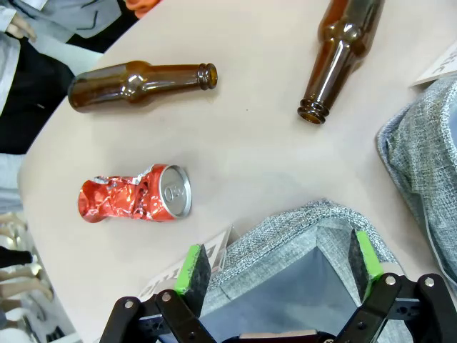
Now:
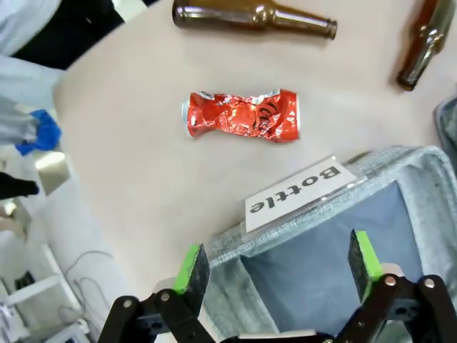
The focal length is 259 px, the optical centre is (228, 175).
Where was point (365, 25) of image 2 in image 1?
[264, 52]
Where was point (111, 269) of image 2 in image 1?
hidden
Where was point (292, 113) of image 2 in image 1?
[156, 192]
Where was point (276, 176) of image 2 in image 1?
[176, 254]
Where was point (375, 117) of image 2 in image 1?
[283, 169]
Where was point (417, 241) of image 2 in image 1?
hidden
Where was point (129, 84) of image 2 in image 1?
[60, 171]
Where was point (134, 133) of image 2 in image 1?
[66, 216]
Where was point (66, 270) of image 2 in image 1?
hidden
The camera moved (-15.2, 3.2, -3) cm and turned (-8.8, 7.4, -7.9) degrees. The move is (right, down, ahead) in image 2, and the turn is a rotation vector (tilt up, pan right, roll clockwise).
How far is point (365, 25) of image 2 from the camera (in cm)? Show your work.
In image 1: (264, 52)
Lens distortion: too large to triangulate
Estimated depth: about 26.7 cm
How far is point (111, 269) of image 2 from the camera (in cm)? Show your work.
In image 1: hidden, so can't triangulate
Estimated depth: about 106.8 cm
